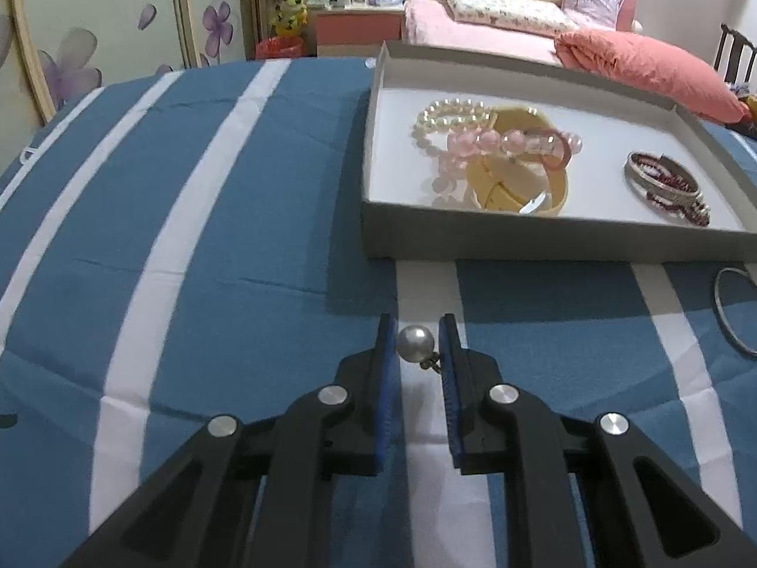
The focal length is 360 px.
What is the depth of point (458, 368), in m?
0.09
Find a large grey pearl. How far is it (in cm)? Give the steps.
Pixel: (413, 341)
Endpoints: (415, 324), (415, 363)
Apparent size = 363 - 324 = 39 px
Actual size ≈ 1.3 cm
Depth = focal length · actual size / apparent size = 360 · 1.3 / 39 = 12.0 cm
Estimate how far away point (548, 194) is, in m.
0.18
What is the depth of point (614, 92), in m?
0.31
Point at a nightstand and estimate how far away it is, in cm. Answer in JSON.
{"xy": [358, 30], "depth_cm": 160.8}
